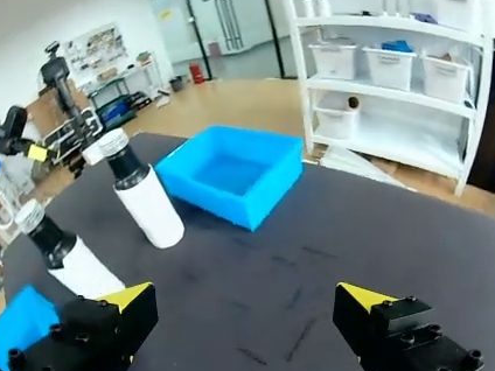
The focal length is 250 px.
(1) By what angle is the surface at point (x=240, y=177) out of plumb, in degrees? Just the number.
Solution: 88
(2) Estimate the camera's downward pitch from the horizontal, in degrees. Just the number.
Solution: 38
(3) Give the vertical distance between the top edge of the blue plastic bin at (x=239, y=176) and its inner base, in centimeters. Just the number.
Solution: 6.9
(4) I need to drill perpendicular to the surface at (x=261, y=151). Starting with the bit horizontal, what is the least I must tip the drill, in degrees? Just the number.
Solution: 7
